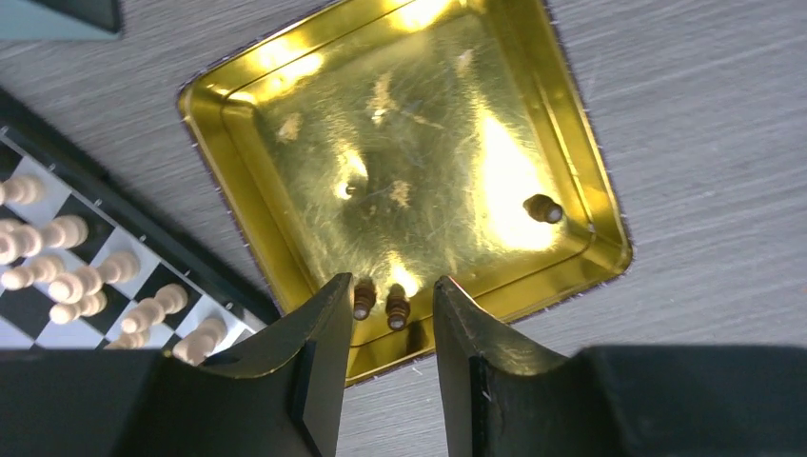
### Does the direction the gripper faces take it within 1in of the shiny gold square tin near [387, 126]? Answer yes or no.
Yes.

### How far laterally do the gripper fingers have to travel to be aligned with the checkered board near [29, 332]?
8.8in left.

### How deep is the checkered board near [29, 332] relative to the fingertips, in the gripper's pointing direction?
1.3in.

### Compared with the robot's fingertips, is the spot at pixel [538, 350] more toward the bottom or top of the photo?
Bottom.

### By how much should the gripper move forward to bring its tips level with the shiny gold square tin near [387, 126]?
4.5in.

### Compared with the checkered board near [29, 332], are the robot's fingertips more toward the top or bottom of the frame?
Top.

